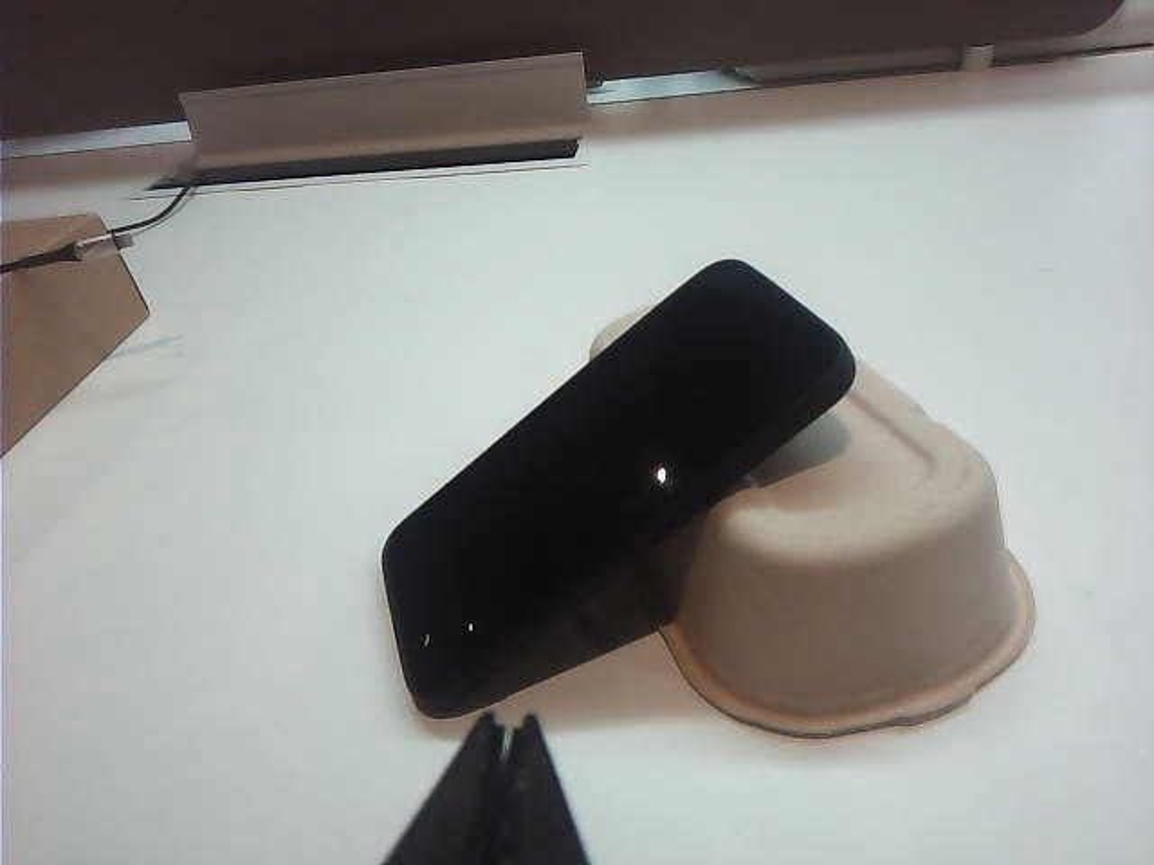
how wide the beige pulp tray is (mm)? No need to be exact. about 102 millimeters
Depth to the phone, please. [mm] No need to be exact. about 247 millimeters
